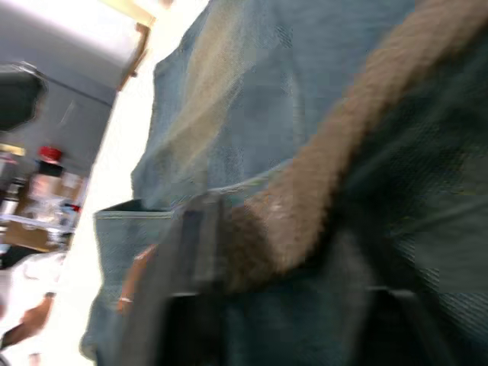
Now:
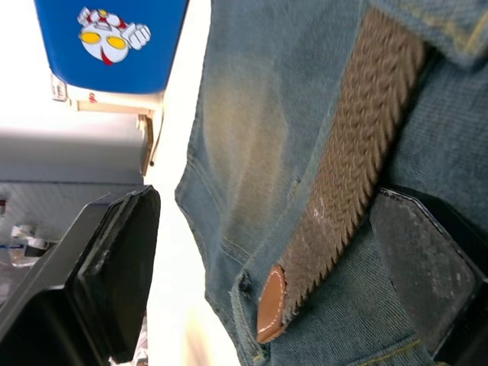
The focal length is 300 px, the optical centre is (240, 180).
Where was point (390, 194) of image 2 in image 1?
on the gripper
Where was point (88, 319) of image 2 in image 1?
on the gripper
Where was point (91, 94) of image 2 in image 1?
out of view
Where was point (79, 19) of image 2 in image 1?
out of view
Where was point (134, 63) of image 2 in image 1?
out of view
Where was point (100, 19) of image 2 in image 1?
out of view
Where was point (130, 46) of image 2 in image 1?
out of view
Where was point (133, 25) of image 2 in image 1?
out of view
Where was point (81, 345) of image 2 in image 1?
on the gripper
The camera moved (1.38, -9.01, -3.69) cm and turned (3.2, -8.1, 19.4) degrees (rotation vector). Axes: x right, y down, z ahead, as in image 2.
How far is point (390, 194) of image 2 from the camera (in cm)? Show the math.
In image 1: it moves with the camera, so can't triangulate
Depth by eye ≈ 8.0 cm
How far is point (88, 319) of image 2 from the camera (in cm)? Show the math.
In image 1: it moves with the camera, so can't triangulate
Depth by eye ≈ 5.8 cm
